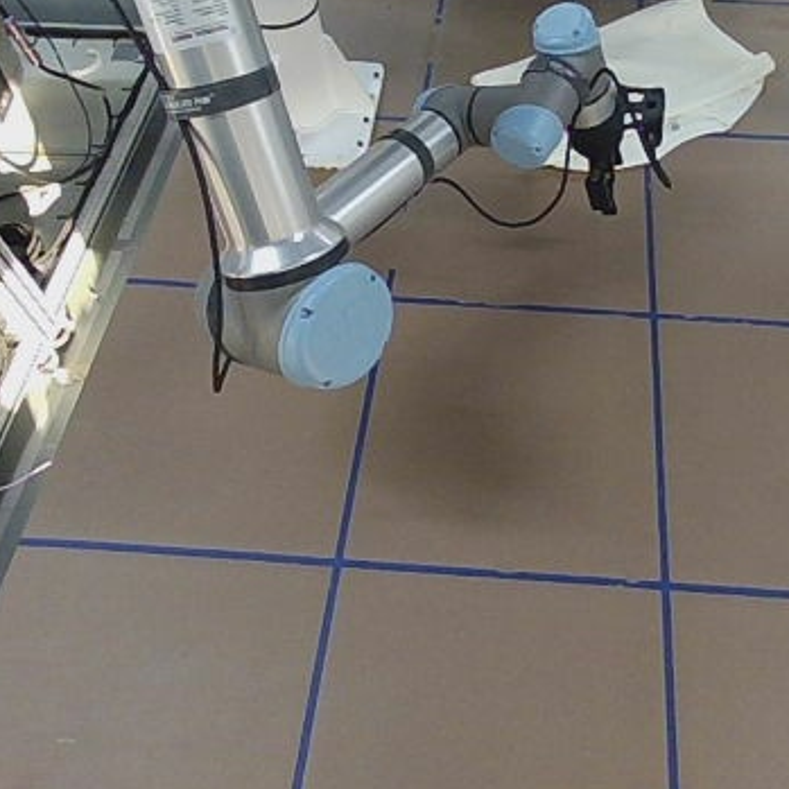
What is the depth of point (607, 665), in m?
0.953
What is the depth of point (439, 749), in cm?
90.4
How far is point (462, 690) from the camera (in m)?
0.935
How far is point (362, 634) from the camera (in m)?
0.973
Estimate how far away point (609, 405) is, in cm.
114.7
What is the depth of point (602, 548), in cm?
103.2
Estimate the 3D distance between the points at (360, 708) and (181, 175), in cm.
90.7
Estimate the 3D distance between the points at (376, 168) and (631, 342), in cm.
46.9
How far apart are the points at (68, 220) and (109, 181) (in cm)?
17.9
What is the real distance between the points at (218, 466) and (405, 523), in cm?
26.1
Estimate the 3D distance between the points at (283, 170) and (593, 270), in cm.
67.4
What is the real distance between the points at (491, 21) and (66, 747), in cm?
136.8
